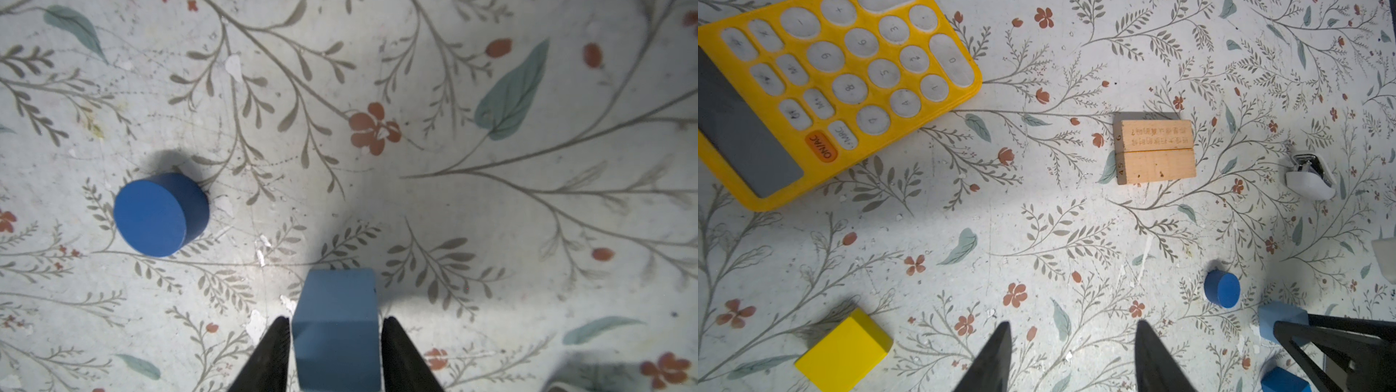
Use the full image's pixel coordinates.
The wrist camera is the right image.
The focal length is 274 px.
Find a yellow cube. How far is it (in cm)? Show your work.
Location: (843, 354)
Endpoints: (827, 335), (866, 375)
Apparent size = √((866 - 827)² + (375 - 335)²) = 56 px
Actual size ≈ 2.9 cm
Depth = focal length × actual size / apparent size = 274 × 2.9 / 56 = 14.2 cm
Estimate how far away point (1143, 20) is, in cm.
25.6
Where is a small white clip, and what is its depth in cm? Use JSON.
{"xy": [1310, 183], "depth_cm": 29.5}
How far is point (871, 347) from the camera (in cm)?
15.1
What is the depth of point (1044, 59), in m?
0.217
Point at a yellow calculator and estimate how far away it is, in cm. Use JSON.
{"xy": [822, 65], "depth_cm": 15.1}
